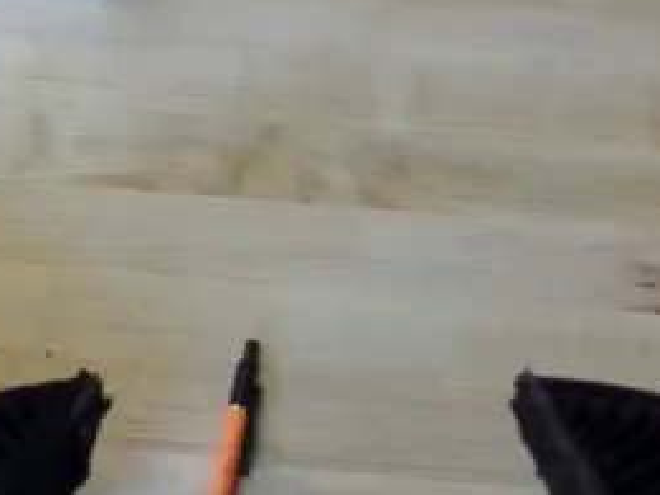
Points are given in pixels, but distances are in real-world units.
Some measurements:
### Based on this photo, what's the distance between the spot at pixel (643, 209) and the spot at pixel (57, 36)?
The 3D distance between the spot at pixel (643, 209) and the spot at pixel (57, 36) comes to 33.4 centimeters.

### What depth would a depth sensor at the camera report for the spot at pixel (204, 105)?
In this image, the depth of the spot at pixel (204, 105) is roughly 51.3 centimeters.

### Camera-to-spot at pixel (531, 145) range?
The estimated depth of the spot at pixel (531, 145) from the camera is 49.9 centimeters.

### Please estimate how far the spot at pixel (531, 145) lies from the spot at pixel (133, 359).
A string stretched from the spot at pixel (531, 145) to the spot at pixel (133, 359) would measure 23.5 centimeters.

